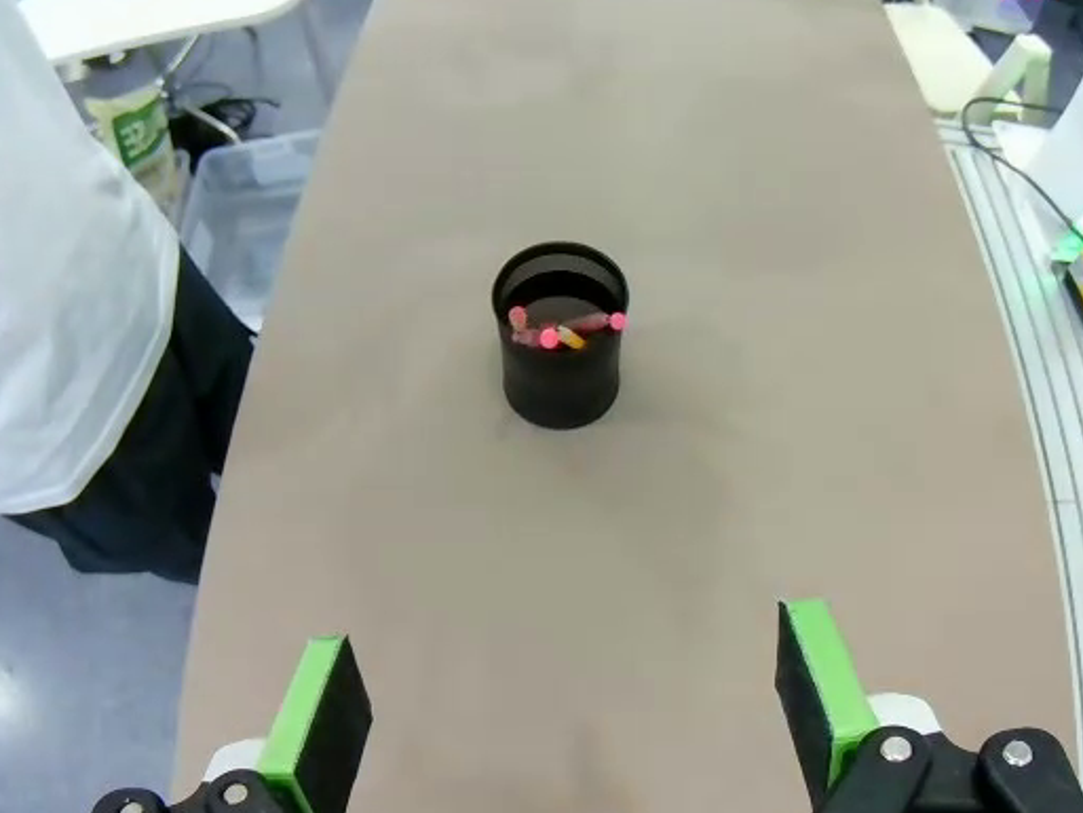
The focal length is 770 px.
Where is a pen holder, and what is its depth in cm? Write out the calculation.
Position in the image: (560, 385)
Opposite edges: (560, 243), (560, 427)
Apparent size = 427 - 243 = 184 px
Physical size ≈ 12.1 cm
Depth = focal length × physical size / apparent size = 770 × 12.1 / 184 = 50.6 cm
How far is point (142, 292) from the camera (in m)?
0.617
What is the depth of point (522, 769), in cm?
42.1
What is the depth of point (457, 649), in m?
0.456
